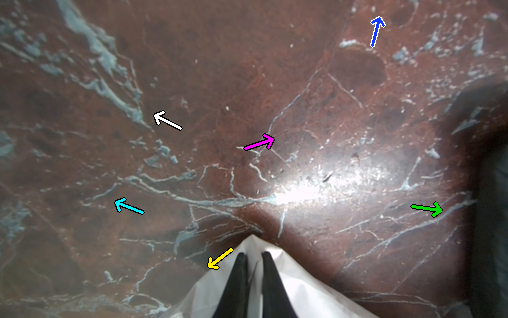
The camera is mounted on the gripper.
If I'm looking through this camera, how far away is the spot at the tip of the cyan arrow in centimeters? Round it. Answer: 11
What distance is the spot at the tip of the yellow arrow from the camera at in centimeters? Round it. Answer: 13
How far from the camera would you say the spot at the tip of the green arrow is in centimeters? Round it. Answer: 12
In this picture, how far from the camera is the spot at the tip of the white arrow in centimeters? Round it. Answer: 9
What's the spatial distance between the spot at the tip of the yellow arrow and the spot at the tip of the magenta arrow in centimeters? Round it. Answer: 10
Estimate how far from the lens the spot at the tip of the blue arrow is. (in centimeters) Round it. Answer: 8
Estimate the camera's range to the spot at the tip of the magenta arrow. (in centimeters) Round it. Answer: 10
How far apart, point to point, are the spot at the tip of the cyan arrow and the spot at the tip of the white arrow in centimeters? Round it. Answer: 6
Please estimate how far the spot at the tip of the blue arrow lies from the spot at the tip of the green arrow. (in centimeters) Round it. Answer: 12
